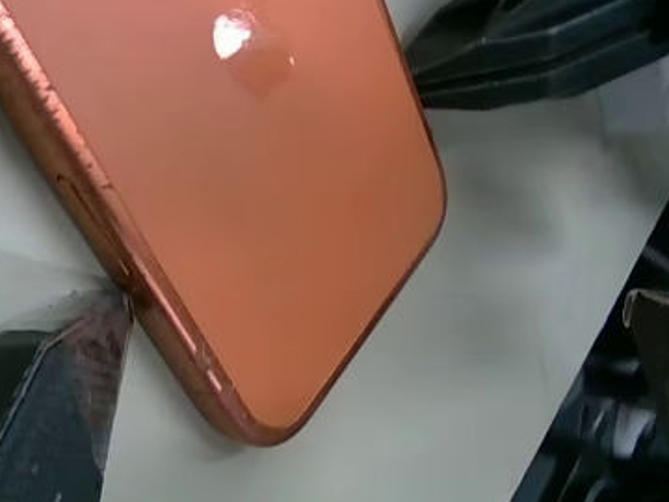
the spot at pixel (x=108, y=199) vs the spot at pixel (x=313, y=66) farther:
The spot at pixel (x=313, y=66)
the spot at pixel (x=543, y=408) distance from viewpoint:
21.2 centimetres
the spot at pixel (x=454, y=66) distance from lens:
14.2 centimetres
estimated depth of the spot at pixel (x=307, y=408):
11.9 centimetres
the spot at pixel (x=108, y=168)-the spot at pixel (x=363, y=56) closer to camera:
The spot at pixel (x=108, y=168)
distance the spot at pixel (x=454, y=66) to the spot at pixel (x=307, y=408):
7.1 centimetres
